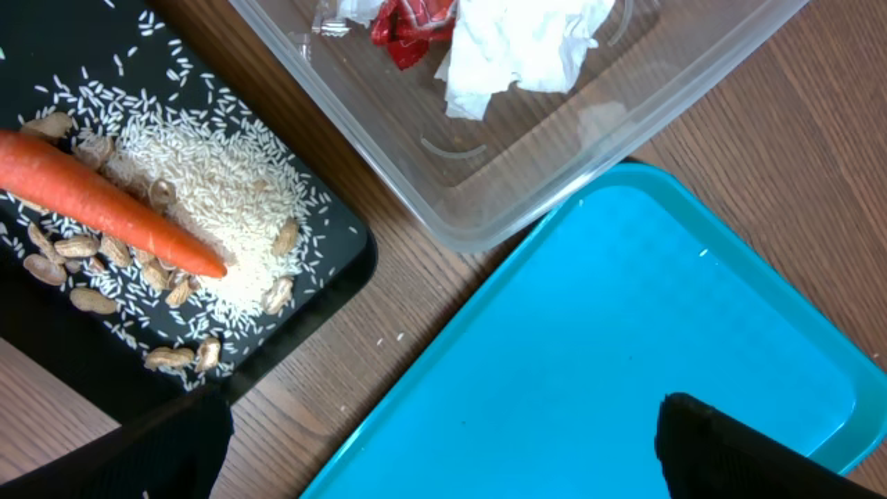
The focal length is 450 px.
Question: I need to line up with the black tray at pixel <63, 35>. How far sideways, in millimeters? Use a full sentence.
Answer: The left/right displacement of the black tray at pixel <63, 35> relative to the tool tip is 202 millimeters left.

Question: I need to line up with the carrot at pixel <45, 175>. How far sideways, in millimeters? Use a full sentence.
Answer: The left/right displacement of the carrot at pixel <45, 175> relative to the tool tip is 202 millimeters left.

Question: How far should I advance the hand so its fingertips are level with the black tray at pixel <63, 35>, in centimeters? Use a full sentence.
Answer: Only counting the approach direction, the black tray at pixel <63, 35> is forward of the fingertip plane by 19.1 centimeters.

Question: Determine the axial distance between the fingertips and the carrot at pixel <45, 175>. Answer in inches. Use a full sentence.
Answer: The approach depth from the fingertips to the carrot at pixel <45, 175> is about 5.8 inches.

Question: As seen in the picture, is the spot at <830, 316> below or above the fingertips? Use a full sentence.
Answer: The spot at <830, 316> appears above the fingertips in the picture.

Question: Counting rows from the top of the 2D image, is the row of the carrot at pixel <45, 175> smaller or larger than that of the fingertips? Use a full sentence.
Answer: The row number is smaller for the carrot at pixel <45, 175>.

